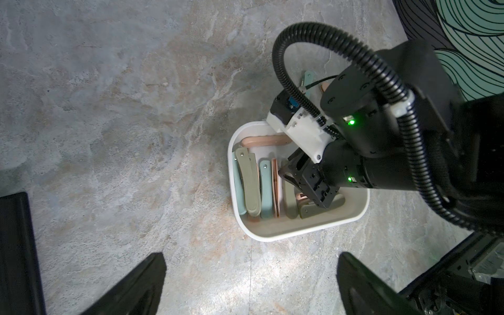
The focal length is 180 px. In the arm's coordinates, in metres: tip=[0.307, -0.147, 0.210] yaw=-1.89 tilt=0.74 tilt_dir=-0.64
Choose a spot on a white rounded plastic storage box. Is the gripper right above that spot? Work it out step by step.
White rounded plastic storage box: at (273, 229)
Going straight down, the gripper lands at: (214, 223)
Gap right in the image: about 0.089 m
Gap up in the image: about -0.007 m
Image right, in the arm's axes = (cos(yaw), sin(yaw)) = (cos(-1.89), sin(-1.89)) = (-0.314, -0.949)
Image up, in the arm's axes = (-sin(yaw), cos(yaw)) = (0.949, -0.314)
Move = gap right * image right + gap up * image up = 0.089 * (-0.314, -0.949) + (-0.007) * (0.949, -0.314) = (-0.035, -0.082) m
Target = tip + move = (0.307, -0.147) + (-0.035, -0.082) = (0.272, -0.229) m
Length of the move = sqrt((-0.035)^2 + (-0.082)^2) = 0.089 m
Lined up (within 0.02 m)? 0.089 >= 0.02, so no
